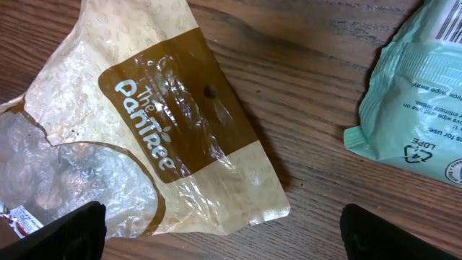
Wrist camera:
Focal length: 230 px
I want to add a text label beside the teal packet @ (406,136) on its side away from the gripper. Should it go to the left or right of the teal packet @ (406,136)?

right

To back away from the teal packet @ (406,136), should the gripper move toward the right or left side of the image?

left

